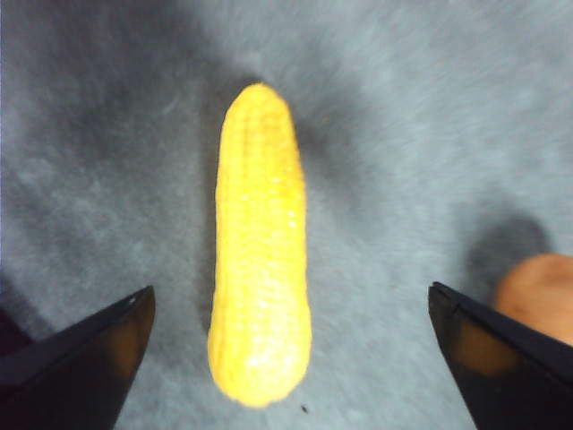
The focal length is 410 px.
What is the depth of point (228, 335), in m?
0.168
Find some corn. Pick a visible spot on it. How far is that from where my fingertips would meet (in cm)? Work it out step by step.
Where the fingertips would meet: pixel (293, 297), depth: about 13.3 cm
Corn: pixel (260, 246), depth: about 16.9 cm
Forward = object depth - fingertip depth = 16.9 - 13.3 = 3.6 cm
Right of the fingertips: about -1.4 cm
Down from the fingertips: about -1.4 cm
Distance = sqrt(forward^2 + right^2 + down^2) = sqrt(3.6^2 + (-1.4)^2 + (-1.4)^2) = 4.1 cm
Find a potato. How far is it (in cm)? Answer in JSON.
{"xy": [541, 290], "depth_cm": 17.9}
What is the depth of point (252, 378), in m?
0.163
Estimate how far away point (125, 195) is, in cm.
19.6
